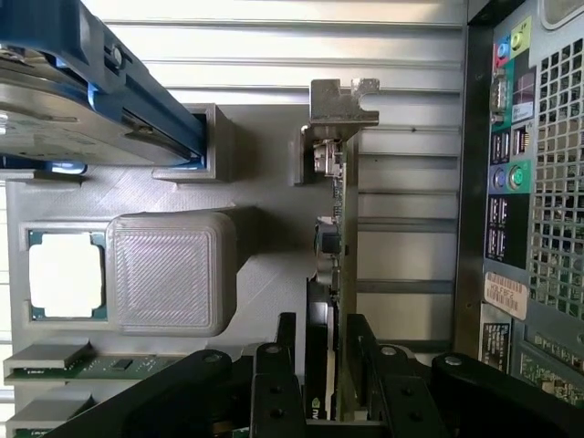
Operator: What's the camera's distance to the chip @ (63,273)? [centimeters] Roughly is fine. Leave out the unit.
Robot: 21
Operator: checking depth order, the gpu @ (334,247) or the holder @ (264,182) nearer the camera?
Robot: gpu
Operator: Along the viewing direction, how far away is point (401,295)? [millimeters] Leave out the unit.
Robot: 229
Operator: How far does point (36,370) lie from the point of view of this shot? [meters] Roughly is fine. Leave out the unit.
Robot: 0.20
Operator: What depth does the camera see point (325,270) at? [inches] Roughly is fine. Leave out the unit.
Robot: 6
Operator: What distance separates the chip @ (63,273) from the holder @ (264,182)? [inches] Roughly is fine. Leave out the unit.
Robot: 5
